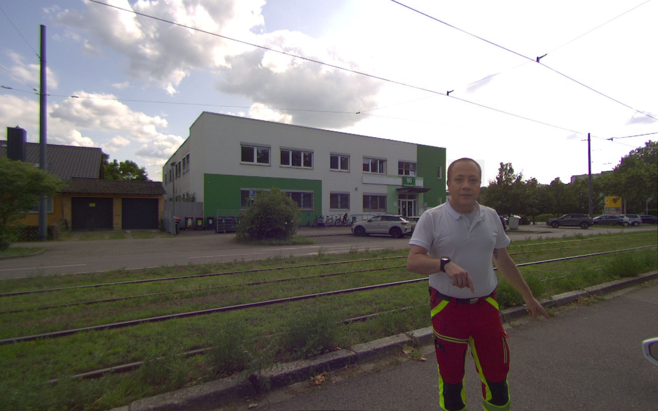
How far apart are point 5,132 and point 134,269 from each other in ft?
88.3

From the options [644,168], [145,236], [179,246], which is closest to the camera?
[179,246]

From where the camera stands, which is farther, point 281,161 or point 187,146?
point 281,161

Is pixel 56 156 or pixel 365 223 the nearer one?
pixel 365 223

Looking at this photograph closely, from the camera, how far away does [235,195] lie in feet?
93.9

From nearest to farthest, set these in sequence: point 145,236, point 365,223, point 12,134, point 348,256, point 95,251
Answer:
point 348,256 < point 95,251 < point 145,236 < point 365,223 < point 12,134

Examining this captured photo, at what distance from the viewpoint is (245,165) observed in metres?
29.1

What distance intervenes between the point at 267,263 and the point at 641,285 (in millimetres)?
8289

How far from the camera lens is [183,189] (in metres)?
35.1

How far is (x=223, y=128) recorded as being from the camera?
1107 inches

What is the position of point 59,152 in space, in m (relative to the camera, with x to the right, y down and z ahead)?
(-23.51, -4.59, 29.20)

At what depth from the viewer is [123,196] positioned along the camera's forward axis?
24.7 metres

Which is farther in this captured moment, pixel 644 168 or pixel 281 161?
pixel 644 168

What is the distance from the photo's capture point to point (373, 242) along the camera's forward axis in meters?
16.8

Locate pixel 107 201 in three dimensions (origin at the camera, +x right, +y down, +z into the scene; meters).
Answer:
(-15.95, -0.41, 24.04)

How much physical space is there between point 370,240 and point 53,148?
97.1ft

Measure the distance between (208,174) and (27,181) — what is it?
14.3m

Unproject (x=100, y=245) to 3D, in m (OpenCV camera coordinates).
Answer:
(-10.67, 1.67, 15.61)

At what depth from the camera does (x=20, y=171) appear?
13.4 m

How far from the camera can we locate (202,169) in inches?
1071

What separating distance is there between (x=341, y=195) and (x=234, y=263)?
2806 cm

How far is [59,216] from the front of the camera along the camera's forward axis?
2149cm

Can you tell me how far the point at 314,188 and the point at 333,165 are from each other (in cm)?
616
